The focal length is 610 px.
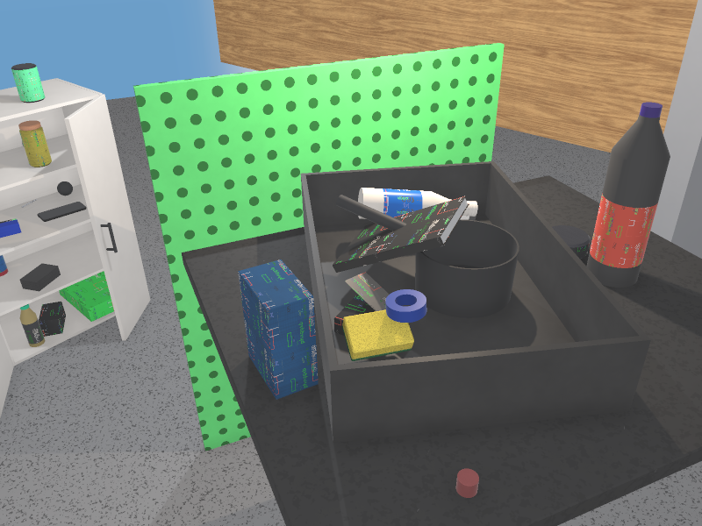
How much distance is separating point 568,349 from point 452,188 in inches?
23.33

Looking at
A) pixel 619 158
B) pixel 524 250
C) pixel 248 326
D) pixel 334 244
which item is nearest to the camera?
pixel 248 326

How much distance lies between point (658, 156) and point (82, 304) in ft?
6.837

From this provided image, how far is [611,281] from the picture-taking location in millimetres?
1076

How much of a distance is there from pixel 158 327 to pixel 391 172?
1.435 m

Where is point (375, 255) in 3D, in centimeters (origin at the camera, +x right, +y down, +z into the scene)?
(4.0, -1.2, 101.9)

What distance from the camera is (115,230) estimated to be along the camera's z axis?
216.7cm

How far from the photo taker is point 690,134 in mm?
1807

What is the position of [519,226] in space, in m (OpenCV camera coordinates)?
(0.312, -0.067, 1.133)

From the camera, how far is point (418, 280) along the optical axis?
103.8 centimetres

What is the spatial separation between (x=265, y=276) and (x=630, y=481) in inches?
20.54

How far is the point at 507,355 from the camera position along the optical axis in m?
0.745

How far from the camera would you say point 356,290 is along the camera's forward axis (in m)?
0.983

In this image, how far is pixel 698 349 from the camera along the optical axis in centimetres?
93.1

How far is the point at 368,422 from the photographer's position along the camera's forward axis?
77.4 centimetres

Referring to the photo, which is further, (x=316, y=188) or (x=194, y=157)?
(x=194, y=157)

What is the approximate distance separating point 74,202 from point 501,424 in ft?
6.570

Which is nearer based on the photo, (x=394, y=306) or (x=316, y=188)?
(x=394, y=306)

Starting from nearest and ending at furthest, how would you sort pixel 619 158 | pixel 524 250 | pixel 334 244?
pixel 619 158 → pixel 524 250 → pixel 334 244

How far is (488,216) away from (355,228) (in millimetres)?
284

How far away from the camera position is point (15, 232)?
2.099 m

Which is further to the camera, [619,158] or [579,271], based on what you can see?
[619,158]

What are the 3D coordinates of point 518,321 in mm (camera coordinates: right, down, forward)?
(270, 94, 993)
